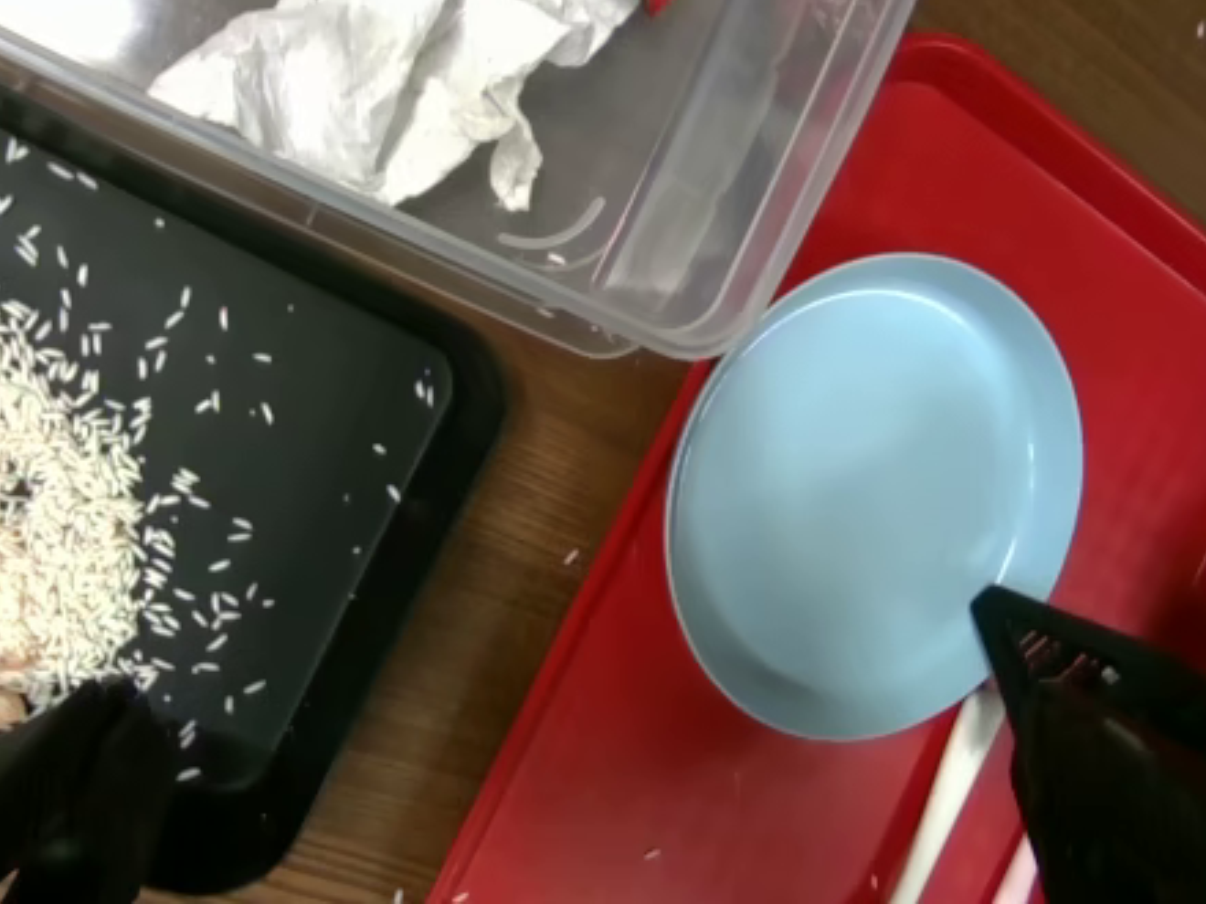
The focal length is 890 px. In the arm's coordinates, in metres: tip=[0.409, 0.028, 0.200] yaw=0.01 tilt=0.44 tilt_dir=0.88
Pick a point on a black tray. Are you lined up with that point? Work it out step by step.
Black tray: at (379, 379)
Where the gripper would land: (403, 439)
Gap right in the picture: about -0.007 m
Gap up in the picture: about 0.020 m
Picture right, in the arm's axes = (cos(yaw), sin(yaw)) = (cos(0.01), sin(0.01)) = (1.000, 0.010)
Picture up, in the arm's axes = (-sin(yaw), cos(yaw)) = (-0.010, 1.000)
Move = gap right * picture right + gap up * picture up = -0.007 * (1.000, 0.010) + 0.020 * (-0.010, 1.000) = (-0.007, 0.020) m
New position = tip + move = (0.409, 0.028) + (-0.007, 0.020) = (0.402, 0.048) m
Length of the move = sqrt((-0.007)^2 + 0.020^2) = 0.021 m
Lined up (within 0.02 m)? 0.021 >= 0.02, so no
